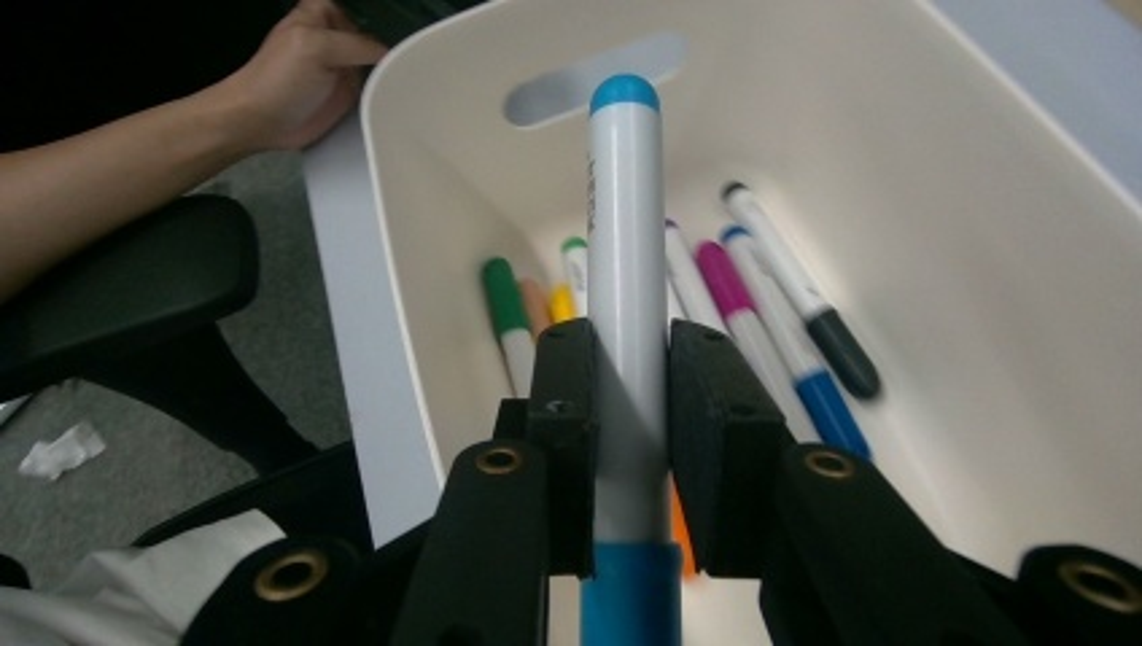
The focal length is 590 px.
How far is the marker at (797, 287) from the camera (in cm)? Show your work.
Actual size ≈ 12.9 cm
Opposite edges: (728, 187), (874, 397)
Size in the image = √((874 - 728)² + (397 - 187)²) = 256 px
Depth = focal length · actual size / size in the image = 590 · 12.9 / 256 = 29.7 cm
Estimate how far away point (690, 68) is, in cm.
26.1
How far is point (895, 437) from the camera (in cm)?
26.1
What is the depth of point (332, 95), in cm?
36.2
